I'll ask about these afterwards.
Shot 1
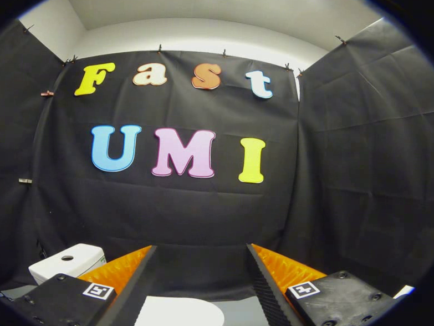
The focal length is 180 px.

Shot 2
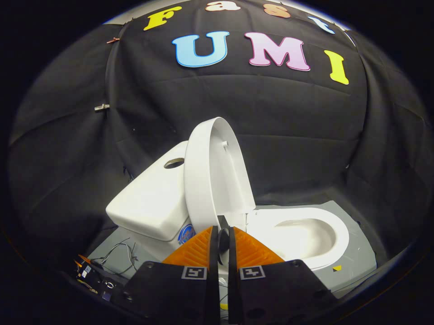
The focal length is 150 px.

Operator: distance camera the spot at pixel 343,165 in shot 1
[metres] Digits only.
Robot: 0.774
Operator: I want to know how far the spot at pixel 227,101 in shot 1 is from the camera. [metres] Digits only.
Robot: 1.086
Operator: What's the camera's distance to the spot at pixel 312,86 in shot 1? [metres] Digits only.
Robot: 1.042
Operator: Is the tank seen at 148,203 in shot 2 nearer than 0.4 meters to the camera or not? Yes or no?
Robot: Yes
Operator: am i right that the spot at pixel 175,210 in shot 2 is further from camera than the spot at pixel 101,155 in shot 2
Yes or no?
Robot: No
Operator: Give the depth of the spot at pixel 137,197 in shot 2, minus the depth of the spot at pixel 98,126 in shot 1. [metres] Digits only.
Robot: -0.699
